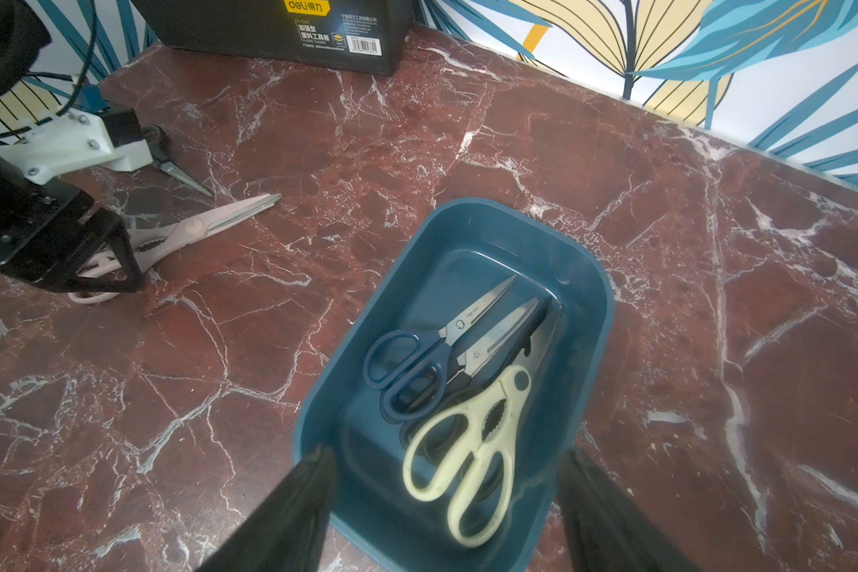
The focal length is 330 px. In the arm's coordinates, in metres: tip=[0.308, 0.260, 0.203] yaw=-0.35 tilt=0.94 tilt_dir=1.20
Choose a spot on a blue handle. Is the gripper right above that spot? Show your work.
Blue handle: pixel (434, 364)
Going straight down, the gripper lands at: (436, 462)
Offset right in the image ≈ -0.004 m
Offset up in the image ≈ 0.066 m
Image right, in the arm's axes = (cos(yaw), sin(yaw)) = (cos(-0.35), sin(-0.35)) = (0.939, -0.343)
Image up, in the arm's axes = (-sin(yaw), cos(yaw)) = (0.343, 0.939)
Move = offset right · image right + offset up · image up = -0.004 · (0.939, -0.343) + 0.066 · (0.343, 0.939) = (0.019, 0.063) m
New position = tip + move = (0.308, 0.260) + (0.019, 0.063) = (0.327, 0.323) m
Distance to move = √(0.019² + 0.063²) = 0.066 m
Lined up (within 0.02 m)? 0.066 ≥ 0.02, so no
